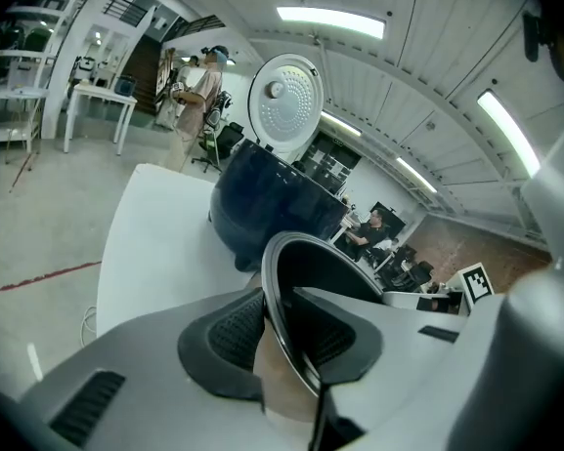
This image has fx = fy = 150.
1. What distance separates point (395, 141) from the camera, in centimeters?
265.4 centimeters
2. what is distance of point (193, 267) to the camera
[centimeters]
23.4 centimeters
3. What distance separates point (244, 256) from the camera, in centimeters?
27.0 centimeters
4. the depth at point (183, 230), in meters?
0.280 meters
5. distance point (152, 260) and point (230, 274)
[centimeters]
14.3 centimeters
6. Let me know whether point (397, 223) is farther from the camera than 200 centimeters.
Yes
